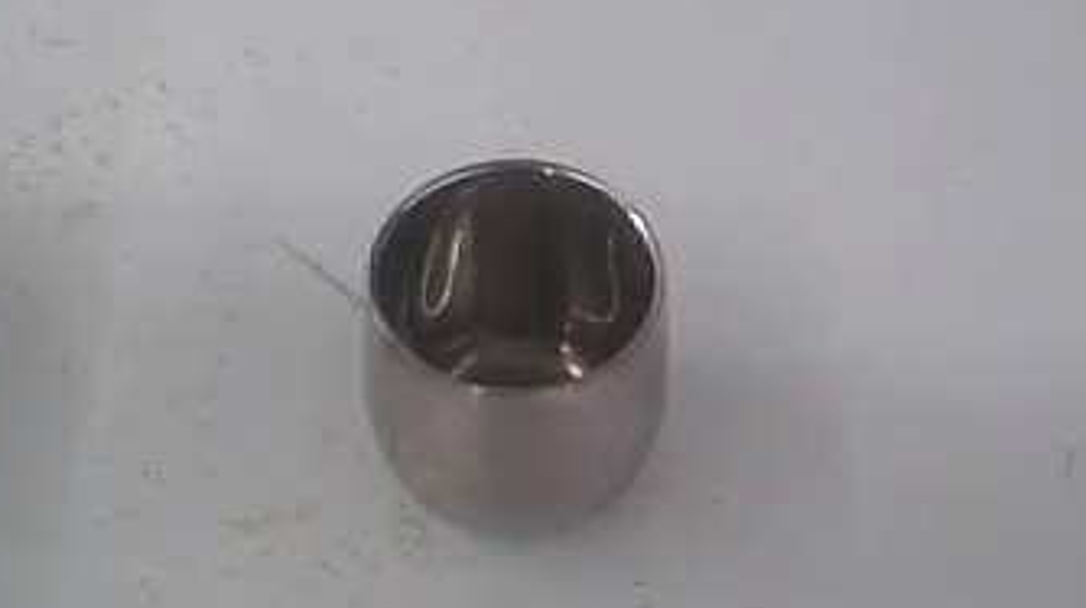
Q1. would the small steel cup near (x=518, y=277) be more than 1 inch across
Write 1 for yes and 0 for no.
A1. 1

